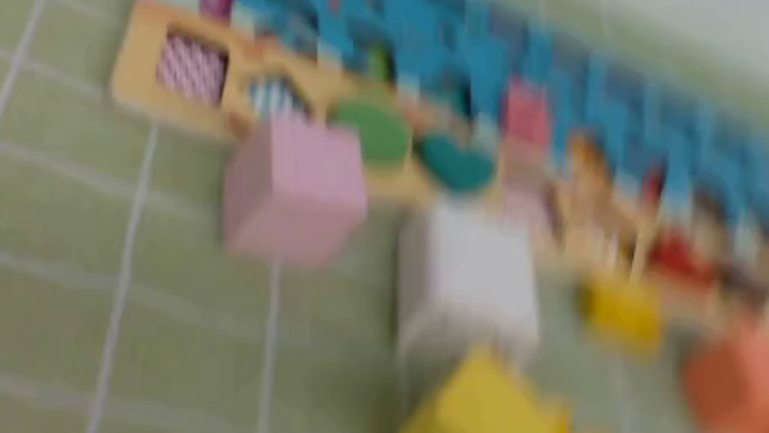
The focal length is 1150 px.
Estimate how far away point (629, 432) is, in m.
0.409
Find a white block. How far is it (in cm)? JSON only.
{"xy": [468, 293], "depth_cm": 39.7}
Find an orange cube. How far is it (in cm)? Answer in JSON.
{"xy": [750, 382], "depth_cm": 42.5}
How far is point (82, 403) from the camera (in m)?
0.313
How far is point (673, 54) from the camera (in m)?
0.729
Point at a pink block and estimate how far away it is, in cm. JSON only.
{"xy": [295, 198], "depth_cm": 36.8}
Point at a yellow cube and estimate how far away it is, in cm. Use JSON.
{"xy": [619, 306], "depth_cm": 45.8}
